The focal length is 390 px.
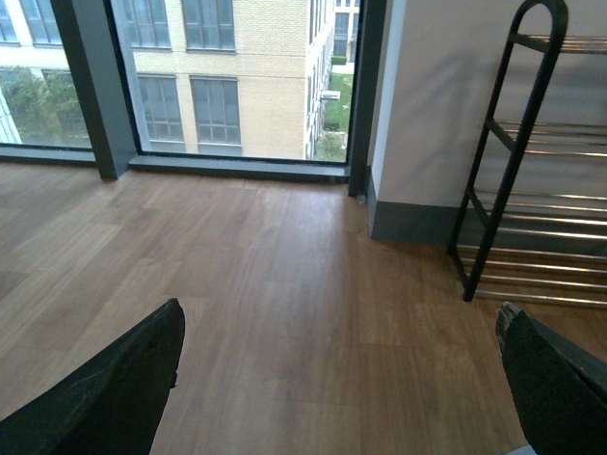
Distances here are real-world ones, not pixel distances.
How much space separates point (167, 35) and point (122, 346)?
4.842ft

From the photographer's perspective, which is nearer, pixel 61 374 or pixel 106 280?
pixel 61 374

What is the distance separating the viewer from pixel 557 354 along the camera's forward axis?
0.254 ft

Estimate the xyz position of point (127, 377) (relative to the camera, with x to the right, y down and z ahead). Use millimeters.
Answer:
(-33, 28, 72)

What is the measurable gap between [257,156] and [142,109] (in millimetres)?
469

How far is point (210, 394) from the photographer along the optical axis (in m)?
0.626

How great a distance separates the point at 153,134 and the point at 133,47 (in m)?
0.310

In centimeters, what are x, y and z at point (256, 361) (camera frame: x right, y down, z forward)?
(-8.3, 24.0, 68.1)

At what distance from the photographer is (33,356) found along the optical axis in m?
0.686

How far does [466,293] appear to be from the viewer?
2.682ft

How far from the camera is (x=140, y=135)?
146.4 centimetres

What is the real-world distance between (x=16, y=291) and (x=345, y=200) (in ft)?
2.951

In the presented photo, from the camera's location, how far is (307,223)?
110.9cm

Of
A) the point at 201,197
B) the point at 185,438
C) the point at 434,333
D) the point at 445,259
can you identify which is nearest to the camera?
the point at 185,438

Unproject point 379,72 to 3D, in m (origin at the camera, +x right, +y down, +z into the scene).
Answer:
(0.214, -0.437, 1.090)

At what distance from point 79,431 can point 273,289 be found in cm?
79.4

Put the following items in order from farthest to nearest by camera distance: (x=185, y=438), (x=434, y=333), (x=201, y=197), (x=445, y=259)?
(x=201, y=197) > (x=445, y=259) > (x=434, y=333) > (x=185, y=438)

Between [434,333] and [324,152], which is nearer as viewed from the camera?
[434,333]

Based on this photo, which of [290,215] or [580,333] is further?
[290,215]

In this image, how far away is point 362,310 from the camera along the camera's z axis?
0.793 metres

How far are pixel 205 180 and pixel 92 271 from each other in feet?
1.851

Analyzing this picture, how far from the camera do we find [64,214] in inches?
44.49

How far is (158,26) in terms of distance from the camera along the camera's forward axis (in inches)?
51.31
